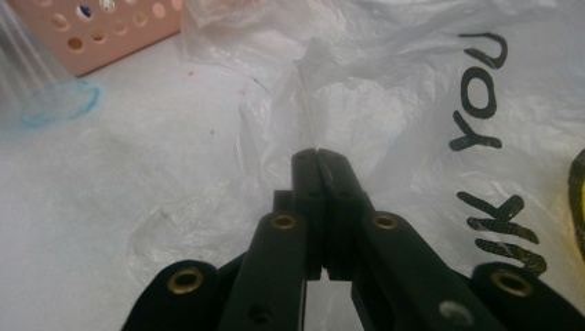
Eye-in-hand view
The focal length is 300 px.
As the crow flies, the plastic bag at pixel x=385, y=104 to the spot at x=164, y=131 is 13 centimeters.
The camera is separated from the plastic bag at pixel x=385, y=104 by 17 centimeters.
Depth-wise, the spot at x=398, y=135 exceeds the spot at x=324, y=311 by 4 centimeters.
